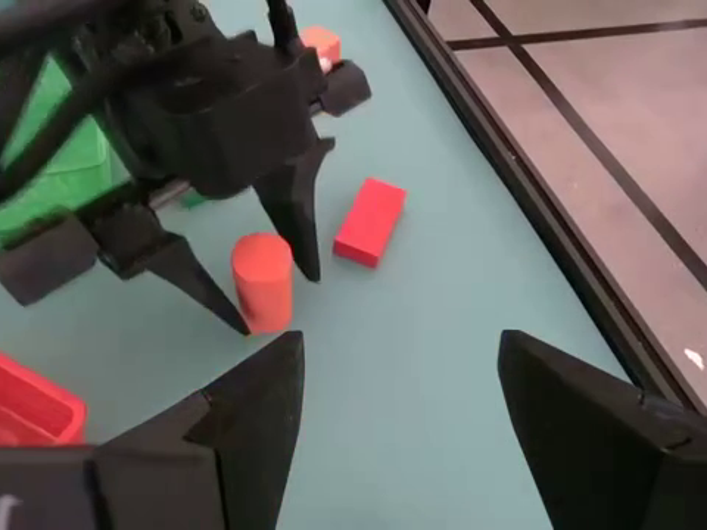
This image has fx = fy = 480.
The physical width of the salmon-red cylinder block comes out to 1.1 inches.
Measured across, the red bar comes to 1.2 inches.
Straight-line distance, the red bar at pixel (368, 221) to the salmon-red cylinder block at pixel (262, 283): 4.1 inches.
